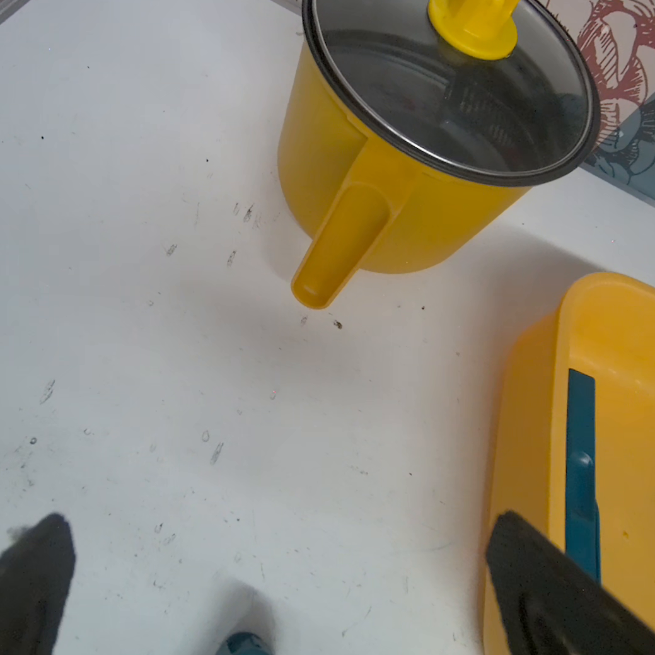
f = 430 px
<question>If I wanted my jaws lined up with the yellow knob at (474, 10), how far would I slide sideways (inches)?</question>
<answer>right: 3.7 in</answer>
<question>side-to-side offset of the handle at (337, 249) from fingertips
Use inches.</question>
<answer>right: 1.2 in</answer>
<question>Operator here: in the gripper camera, should I jog up or down to aim at the yellow knob at (474, 10)?</question>
<answer>up</answer>
<question>Along the gripper's forward direction, how far do the fingertips have left to the yellow knob at (474, 10) (inches)?</question>
<answer>6.9 in</answer>
